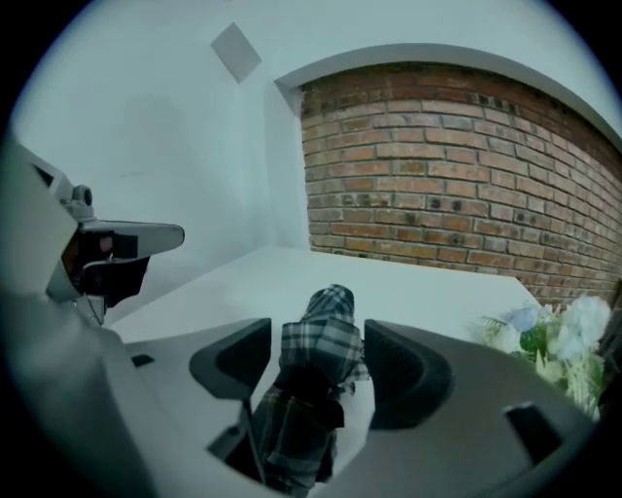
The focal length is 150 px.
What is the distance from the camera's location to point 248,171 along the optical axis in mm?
485

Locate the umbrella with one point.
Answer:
[325, 366]

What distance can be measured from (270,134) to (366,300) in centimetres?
58.4

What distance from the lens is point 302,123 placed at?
1.741 feet

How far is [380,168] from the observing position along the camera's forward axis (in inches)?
18.41

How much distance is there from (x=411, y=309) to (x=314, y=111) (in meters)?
0.76

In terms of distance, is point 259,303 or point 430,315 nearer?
point 430,315

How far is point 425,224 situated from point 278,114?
688 millimetres

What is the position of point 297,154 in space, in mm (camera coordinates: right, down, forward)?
(-74, -403, 568)

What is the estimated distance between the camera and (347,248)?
62.7 cm

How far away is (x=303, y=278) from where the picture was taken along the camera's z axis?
323 millimetres

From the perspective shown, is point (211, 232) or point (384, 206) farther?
point (384, 206)

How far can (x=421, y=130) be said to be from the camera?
1.166 ft

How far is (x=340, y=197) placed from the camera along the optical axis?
0.57 m

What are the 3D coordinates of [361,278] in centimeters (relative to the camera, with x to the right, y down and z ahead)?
(10.0, 6.8, 30.6)

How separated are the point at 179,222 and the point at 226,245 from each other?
18.9 cm

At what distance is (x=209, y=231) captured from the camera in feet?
1.45

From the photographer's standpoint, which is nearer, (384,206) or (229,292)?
(229,292)
